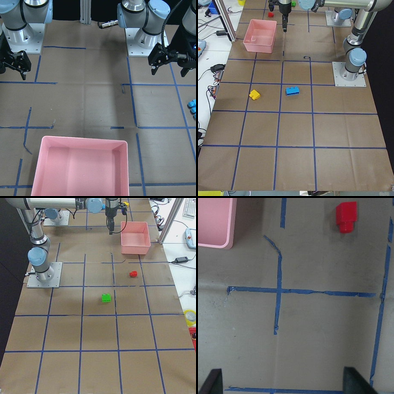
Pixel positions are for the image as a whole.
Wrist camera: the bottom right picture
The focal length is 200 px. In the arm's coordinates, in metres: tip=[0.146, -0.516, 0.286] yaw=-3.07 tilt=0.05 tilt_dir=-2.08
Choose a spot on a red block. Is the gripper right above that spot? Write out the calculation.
Red block: pixel (346, 215)
Spot straight below the gripper: (269, 317)
Error right in the picture ≈ 0.156 m
Error up in the picture ≈ 0.208 m
Picture right, in the arm's axes = (cos(yaw), sin(yaw)) = (cos(-3.07), sin(-3.07)) = (-0.997, -0.072)
Picture up, in the arm's axes = (-sin(yaw), cos(yaw)) = (0.072, -0.997)
Move = error right × picture right + error up × picture up = 0.156 × (-0.997, -0.072) + 0.208 × (0.072, -0.997) = (-0.141, -0.219) m
Target = tip + move = (0.146, -0.516) + (-0.141, -0.219) = (0.005, -0.735) m
Length of the move = √((-0.141)² + (-0.219)²) = 0.260 m
Lined up (within 0.02 m)? 0.260 ≥ 0.02, so no
